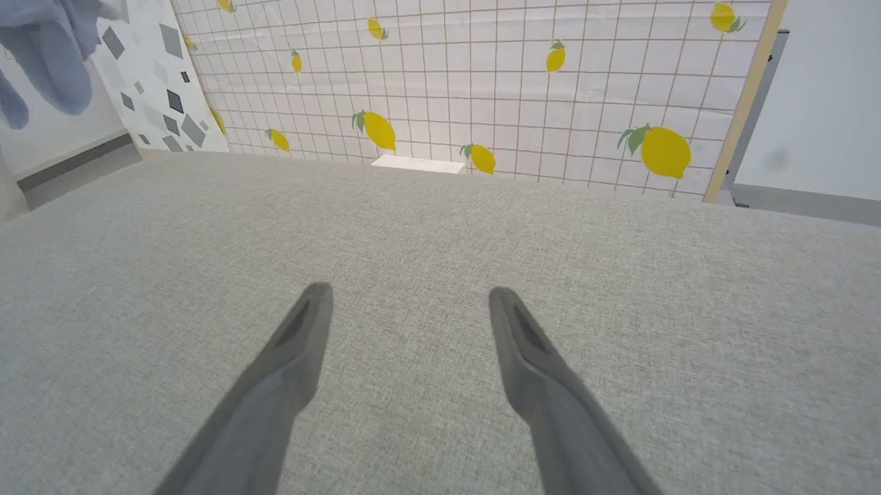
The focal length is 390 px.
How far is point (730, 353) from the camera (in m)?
0.169
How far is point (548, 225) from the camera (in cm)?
26.7
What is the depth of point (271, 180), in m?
0.386
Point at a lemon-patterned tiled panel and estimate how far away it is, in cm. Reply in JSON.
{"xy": [483, 70], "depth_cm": 74.9}
